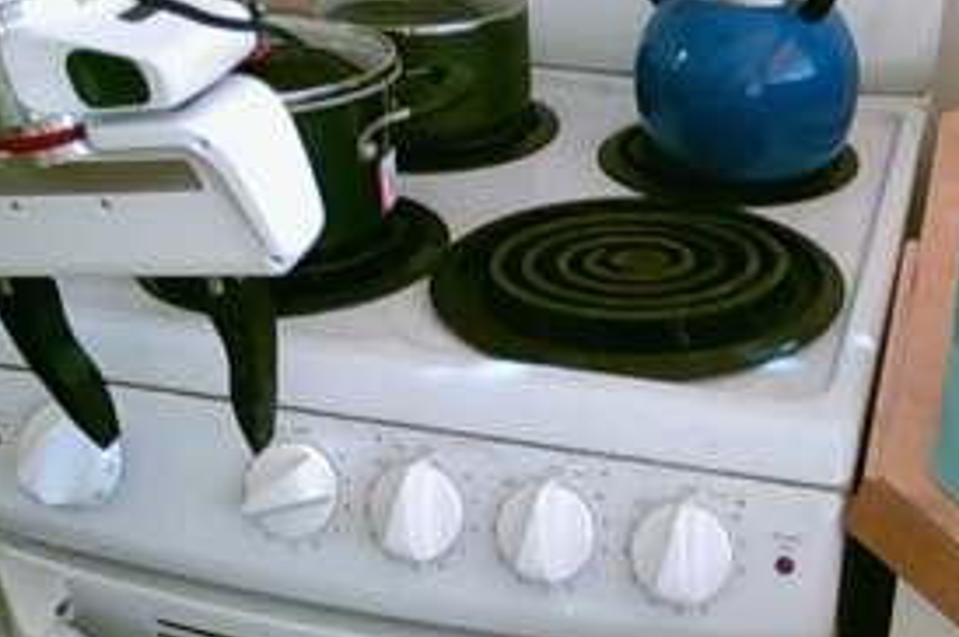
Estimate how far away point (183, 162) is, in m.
0.541
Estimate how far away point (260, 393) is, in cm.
61.5
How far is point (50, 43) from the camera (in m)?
0.504
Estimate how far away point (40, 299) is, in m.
0.611
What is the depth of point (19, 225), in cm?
57.7
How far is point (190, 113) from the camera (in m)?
0.517
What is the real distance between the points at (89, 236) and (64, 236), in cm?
1.2
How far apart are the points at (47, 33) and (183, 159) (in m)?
0.066
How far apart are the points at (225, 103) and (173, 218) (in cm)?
5.7
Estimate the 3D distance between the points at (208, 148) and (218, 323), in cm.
9.4
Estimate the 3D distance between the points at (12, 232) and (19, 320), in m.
0.053
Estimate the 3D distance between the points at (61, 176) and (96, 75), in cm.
7.1
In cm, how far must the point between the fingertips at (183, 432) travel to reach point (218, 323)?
8.3
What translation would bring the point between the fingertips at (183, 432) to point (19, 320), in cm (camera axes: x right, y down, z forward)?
-6.4, -5.2, -2.7
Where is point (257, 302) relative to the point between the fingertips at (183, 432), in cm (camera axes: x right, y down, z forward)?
4.8, -6.0, -4.5
